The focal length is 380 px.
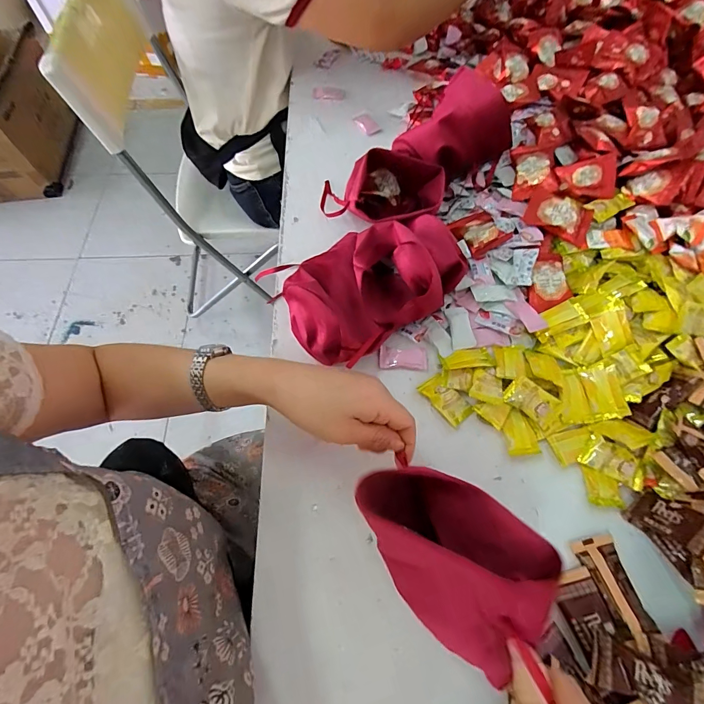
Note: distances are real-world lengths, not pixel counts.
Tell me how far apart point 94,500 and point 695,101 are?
0.85 metres

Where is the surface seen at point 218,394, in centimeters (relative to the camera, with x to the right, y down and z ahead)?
(-11.4, 3.6, 32.1)

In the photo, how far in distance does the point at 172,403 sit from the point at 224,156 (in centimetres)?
65.8

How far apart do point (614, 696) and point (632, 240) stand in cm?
45.7

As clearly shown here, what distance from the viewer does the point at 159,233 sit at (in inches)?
62.49

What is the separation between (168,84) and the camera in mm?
2149

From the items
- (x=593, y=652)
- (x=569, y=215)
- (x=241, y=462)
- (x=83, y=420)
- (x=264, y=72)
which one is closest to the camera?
(x=593, y=652)

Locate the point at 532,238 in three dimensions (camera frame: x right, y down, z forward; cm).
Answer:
(22.4, -14.0, 46.8)

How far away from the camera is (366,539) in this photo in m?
0.35

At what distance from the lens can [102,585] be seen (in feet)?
0.71

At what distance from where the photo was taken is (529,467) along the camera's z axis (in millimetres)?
368

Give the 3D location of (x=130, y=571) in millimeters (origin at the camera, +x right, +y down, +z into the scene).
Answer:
(-135, 134, 231)

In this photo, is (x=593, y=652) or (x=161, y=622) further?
(x=593, y=652)

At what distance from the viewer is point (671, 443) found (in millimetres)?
351

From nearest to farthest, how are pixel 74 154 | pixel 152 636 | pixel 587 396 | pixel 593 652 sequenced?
pixel 152 636
pixel 593 652
pixel 587 396
pixel 74 154

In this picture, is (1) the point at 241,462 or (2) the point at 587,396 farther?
(1) the point at 241,462

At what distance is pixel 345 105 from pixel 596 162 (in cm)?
40.2

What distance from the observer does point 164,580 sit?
0.819 feet

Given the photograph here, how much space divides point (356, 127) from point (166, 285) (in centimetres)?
111.8

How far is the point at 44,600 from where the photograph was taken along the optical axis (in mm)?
184

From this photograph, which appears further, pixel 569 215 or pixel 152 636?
pixel 569 215

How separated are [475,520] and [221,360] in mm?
237

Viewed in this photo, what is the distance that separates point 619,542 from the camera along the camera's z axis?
0.35 m
